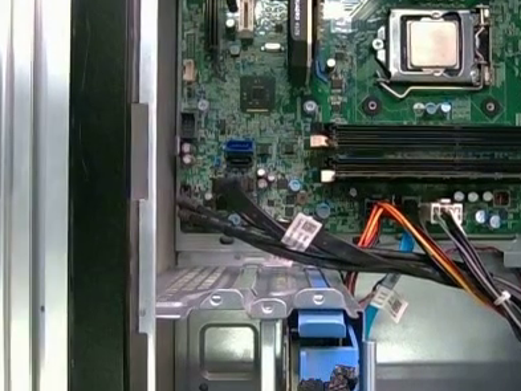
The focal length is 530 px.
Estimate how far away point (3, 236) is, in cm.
33.9
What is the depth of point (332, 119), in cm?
32.6
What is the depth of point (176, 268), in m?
0.317
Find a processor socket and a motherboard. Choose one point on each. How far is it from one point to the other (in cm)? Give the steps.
Processor socket: pixel (427, 47), depth ~ 32.4 cm
Motherboard: pixel (374, 31), depth ~ 32.9 cm
Offset in the image plane ~ 3.4 cm
Depth offset = 32.9 - 32.4 = 0.5 cm
Total distance = sqrt(offset in the image plane**2 + depth offset**2) = sqrt(3.4**2 + 0.5**2) = 3.4 cm
